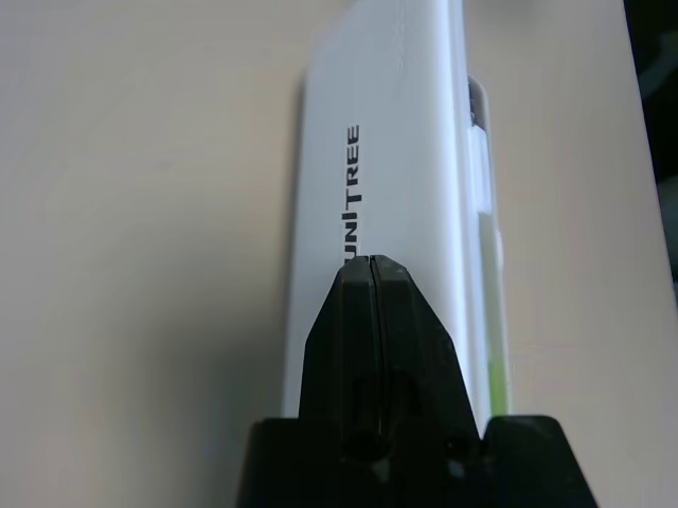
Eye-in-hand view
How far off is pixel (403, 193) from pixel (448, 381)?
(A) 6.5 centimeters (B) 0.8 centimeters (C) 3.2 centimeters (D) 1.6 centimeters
A
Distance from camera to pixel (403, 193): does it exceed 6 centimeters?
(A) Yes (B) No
A
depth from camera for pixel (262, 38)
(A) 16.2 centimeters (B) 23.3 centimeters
B
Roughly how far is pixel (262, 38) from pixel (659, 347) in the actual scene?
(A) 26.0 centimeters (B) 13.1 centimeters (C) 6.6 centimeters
A
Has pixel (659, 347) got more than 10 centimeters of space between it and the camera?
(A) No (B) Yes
B
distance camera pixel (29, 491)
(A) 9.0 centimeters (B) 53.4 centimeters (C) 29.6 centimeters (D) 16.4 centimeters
D
